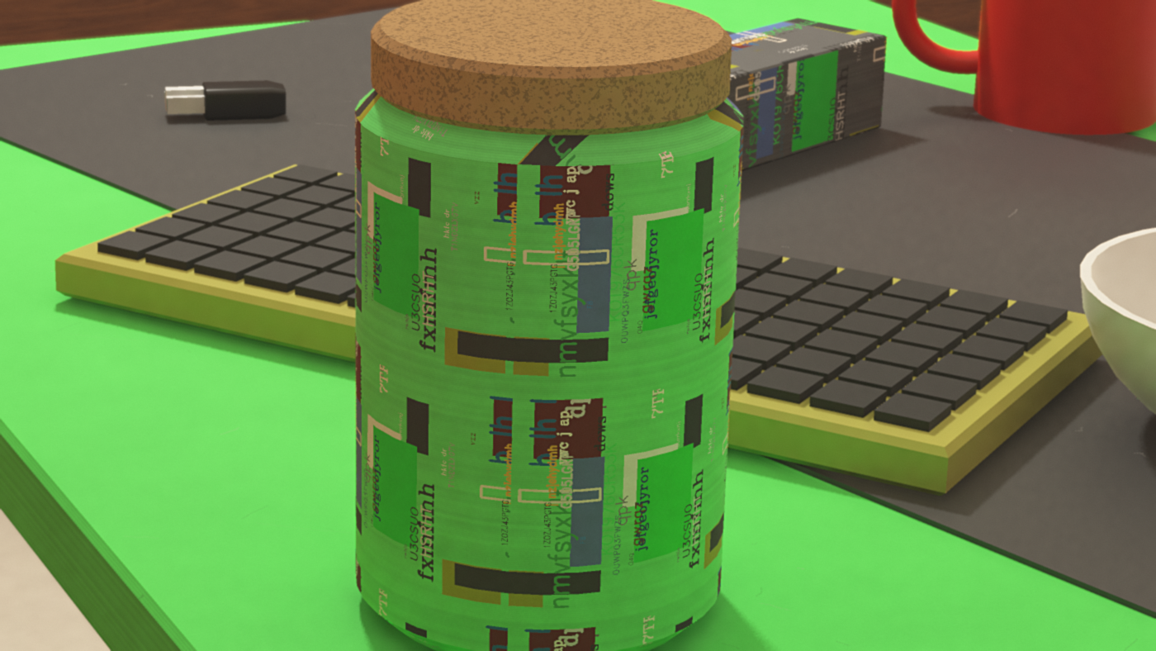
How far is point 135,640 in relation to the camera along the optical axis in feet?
2.07

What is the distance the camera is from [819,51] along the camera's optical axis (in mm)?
1006

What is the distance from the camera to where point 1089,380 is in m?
0.78

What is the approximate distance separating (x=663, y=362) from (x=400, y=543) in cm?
7.5

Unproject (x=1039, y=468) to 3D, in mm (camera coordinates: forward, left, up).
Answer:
(709, -126, -39)

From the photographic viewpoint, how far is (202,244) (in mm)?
825

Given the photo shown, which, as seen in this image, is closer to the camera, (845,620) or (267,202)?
(845,620)

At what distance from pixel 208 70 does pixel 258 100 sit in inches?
3.40

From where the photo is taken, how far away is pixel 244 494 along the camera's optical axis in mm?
682

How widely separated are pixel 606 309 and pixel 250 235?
0.30 meters

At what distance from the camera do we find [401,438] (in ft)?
1.91

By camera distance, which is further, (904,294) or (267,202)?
(267,202)

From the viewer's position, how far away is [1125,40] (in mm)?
1038

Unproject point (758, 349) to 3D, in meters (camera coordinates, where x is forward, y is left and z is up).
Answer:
(0.744, -0.052, -0.007)

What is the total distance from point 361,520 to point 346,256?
0.725ft

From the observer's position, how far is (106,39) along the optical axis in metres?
1.17

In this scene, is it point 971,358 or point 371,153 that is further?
point 971,358

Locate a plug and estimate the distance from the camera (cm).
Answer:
(229,100), 102.8 cm
